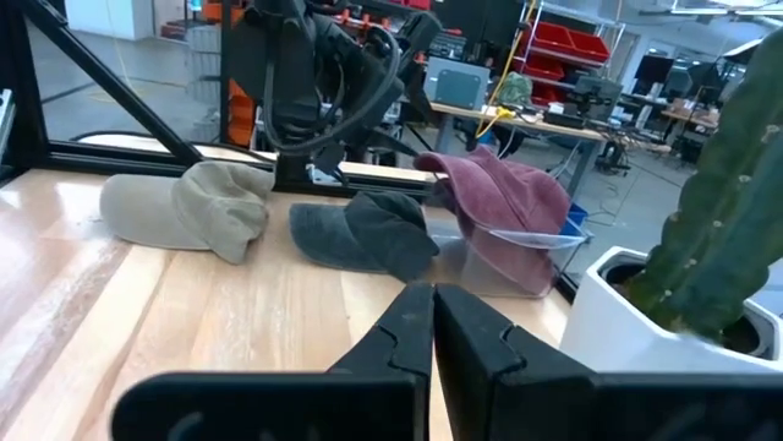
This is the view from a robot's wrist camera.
After a quarter turn clockwise, is the hat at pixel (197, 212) above or below the dark grey soft cloth cap at pixel (365, 237)?
A: above
B: below

A

Does a rightward nudge carry the hat away from the centre or toward the centre of the image?
A: away from the centre
B: toward the centre

B

